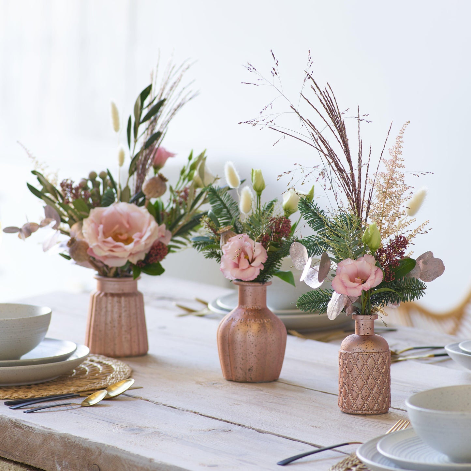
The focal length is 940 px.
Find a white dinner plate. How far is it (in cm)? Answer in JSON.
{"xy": [292, 318], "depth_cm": 162.5}
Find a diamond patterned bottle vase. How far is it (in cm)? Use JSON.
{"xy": [365, 370], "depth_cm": 118.3}
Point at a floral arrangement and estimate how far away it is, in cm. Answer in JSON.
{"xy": [354, 212], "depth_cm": 118.8}
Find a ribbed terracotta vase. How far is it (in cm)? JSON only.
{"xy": [252, 337], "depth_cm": 130.9}
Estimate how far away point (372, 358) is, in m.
1.18
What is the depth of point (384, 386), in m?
1.20
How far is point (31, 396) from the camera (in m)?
1.23
